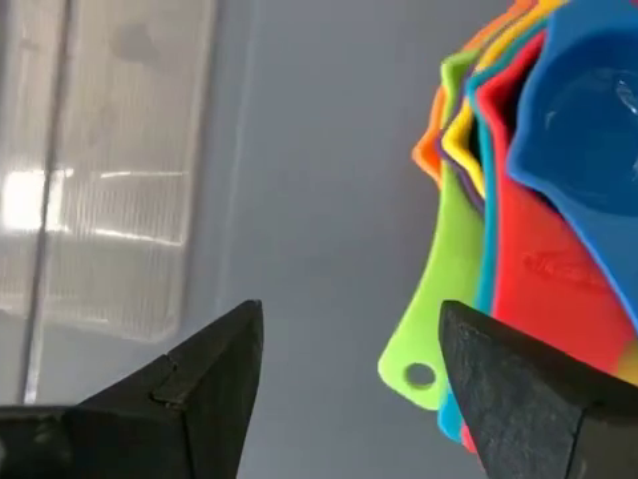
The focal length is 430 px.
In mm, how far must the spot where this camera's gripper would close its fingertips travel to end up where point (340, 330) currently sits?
82

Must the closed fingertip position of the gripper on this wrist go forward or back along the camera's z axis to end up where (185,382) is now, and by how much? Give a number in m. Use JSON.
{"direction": "back", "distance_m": 0.045}

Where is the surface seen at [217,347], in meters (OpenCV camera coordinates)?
(-0.018, 0.020, 0.077)

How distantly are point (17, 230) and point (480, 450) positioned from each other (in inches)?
9.52

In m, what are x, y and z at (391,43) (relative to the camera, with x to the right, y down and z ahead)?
(0.031, -0.084, 0.185)

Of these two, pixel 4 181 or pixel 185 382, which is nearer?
pixel 185 382

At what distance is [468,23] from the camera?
0.178 metres

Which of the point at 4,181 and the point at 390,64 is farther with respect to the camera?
the point at 4,181

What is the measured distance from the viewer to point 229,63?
199 mm

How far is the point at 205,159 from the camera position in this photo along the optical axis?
20.1 centimetres

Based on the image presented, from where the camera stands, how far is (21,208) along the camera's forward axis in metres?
0.224

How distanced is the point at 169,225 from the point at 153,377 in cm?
15.0

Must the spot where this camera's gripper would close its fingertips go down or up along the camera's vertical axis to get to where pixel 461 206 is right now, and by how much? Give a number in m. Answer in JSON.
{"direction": "up", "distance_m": 0.030}

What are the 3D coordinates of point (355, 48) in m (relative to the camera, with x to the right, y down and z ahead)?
(0.016, -0.083, 0.188)

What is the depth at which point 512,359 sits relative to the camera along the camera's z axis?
0.074 metres

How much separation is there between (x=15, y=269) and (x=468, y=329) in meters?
0.237

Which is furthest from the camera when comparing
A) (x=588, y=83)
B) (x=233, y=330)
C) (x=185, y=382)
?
(x=588, y=83)

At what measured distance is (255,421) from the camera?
19.9cm

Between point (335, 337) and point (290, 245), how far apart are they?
45mm

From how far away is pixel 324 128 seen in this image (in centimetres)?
19.0

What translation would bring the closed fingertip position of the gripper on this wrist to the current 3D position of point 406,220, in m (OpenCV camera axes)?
(0.028, -0.028, 0.073)

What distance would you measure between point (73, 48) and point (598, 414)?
0.255 meters

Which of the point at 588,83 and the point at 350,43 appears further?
the point at 350,43

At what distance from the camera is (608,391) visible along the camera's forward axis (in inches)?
2.44

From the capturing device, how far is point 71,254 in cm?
21.8

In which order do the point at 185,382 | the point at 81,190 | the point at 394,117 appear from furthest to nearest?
the point at 81,190
the point at 394,117
the point at 185,382

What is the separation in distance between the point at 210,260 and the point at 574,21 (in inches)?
6.35
